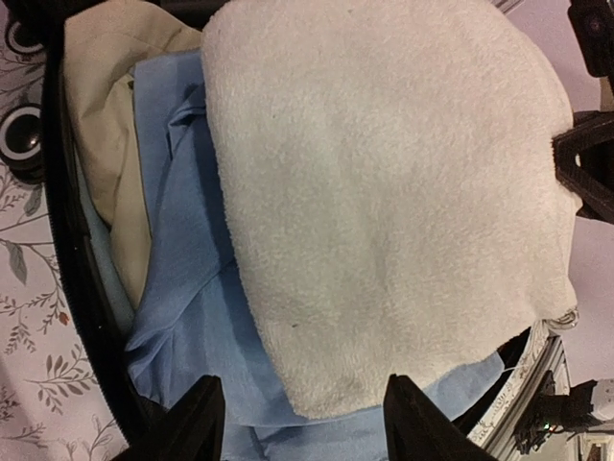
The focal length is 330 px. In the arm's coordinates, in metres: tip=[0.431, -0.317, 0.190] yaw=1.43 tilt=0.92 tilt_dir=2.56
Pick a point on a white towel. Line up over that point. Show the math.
White towel: pixel (399, 211)
Going straight down, the gripper lands at: (239, 373)
Offset right in the picture: about 0.033 m
Offset up in the picture: about 0.063 m
Picture right, in the arm's axes = (cos(yaw), sin(yaw)) = (cos(1.43), sin(1.43)) = (0.140, 0.990)
Picture up, in the arm's axes = (-sin(yaw), cos(yaw)) = (-0.990, 0.140)
Move = offset right * picture right + offset up * picture up = 0.033 * (0.140, 0.990) + 0.063 * (-0.990, 0.140) = (-0.058, 0.041) m
Goal = tip + move = (0.431, -0.317) + (-0.058, 0.041) = (0.373, -0.276) m
Length of the move = sqrt((-0.058)^2 + 0.041^2) = 0.071 m
Lined up to begin with (within 0.02 m)? 0.071 >= 0.02, so no
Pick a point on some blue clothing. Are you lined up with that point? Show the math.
Blue clothing: pixel (195, 328)
Going straight down, the gripper lands at: (239, 373)
Offset right in the picture: about -0.023 m
Offset up in the picture: about 0.021 m
Picture right, in the arm's axes = (cos(yaw), sin(yaw)) = (cos(1.43), sin(1.43)) = (0.140, 0.990)
Picture up, in the arm's axes = (-sin(yaw), cos(yaw)) = (-0.990, 0.140)
Move = offset right * picture right + offset up * picture up = -0.023 * (0.140, 0.990) + 0.021 * (-0.990, 0.140) = (-0.024, -0.020) m
Goal = tip + move = (0.431, -0.317) + (-0.024, -0.020) = (0.407, -0.337) m
Length of the move = sqrt((-0.024)^2 + (-0.020)^2) = 0.031 m
Lined up (within 0.02 m)? 0.031 >= 0.02, so no
